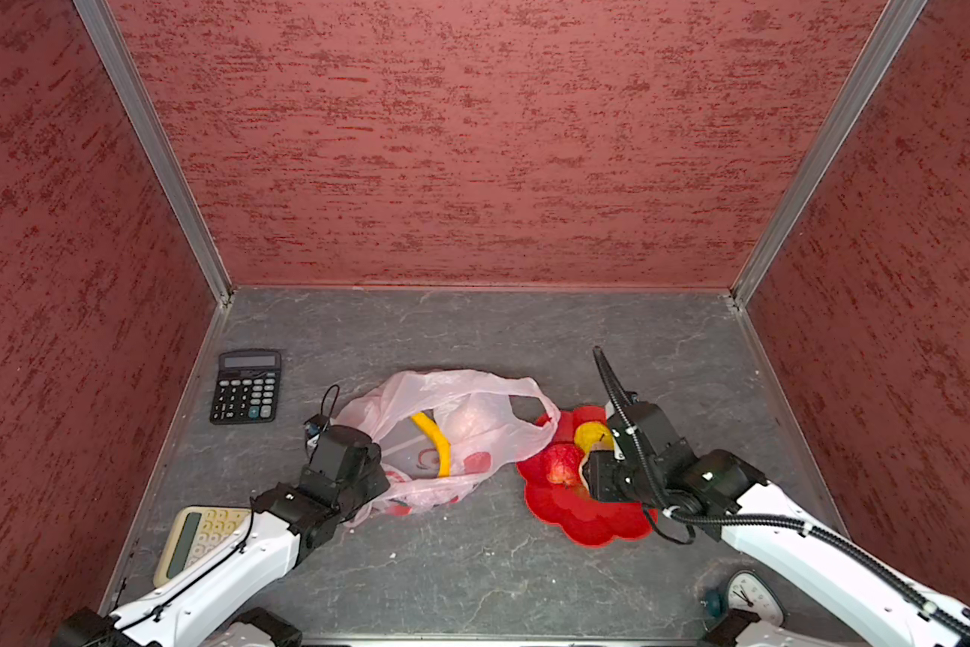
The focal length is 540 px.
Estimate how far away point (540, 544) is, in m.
0.88
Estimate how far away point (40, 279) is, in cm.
72.6
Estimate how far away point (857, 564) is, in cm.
46.9
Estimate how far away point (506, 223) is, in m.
1.12
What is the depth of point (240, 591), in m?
0.52
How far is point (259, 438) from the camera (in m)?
1.00
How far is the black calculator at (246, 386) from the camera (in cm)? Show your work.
Endpoints: (213, 386), (280, 386)
Real size ≈ 12.6 cm
Size in pixels = 280 - 213 = 67 px
Depth = focal length · real size / size in pixels = 540 · 12.6 / 67 = 101.6 cm
